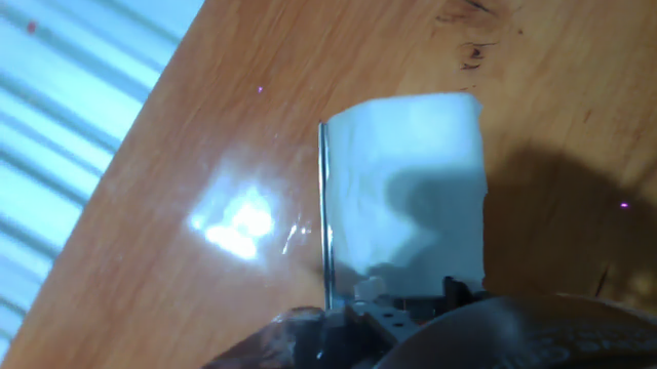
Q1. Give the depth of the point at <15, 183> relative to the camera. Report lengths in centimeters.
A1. 35

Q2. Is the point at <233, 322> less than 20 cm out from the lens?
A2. No

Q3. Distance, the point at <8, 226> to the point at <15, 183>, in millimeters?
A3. 32

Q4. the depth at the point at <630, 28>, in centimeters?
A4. 38

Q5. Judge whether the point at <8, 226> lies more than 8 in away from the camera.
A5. Yes

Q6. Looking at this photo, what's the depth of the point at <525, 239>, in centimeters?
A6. 37

